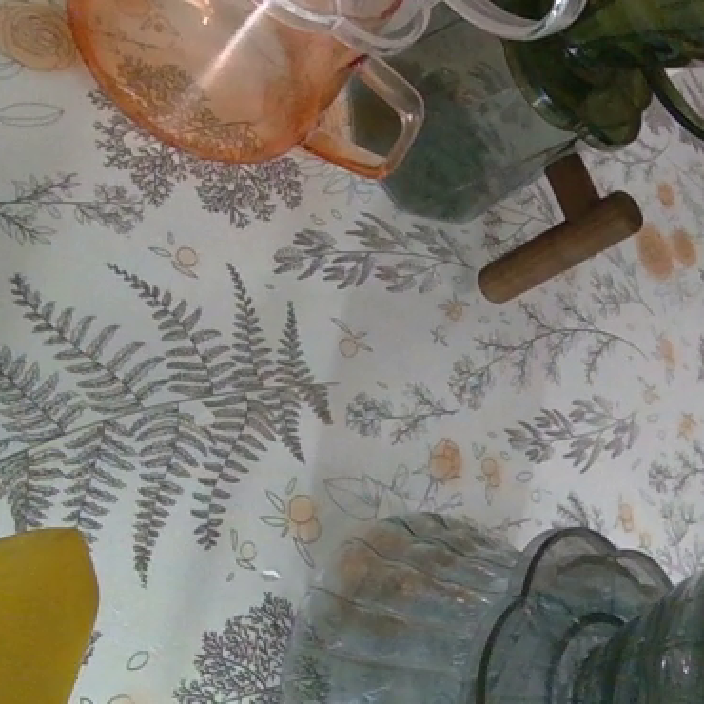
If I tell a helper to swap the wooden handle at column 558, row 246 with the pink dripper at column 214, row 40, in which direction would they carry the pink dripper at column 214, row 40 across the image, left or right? right
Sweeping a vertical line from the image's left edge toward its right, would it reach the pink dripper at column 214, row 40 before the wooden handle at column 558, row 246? yes
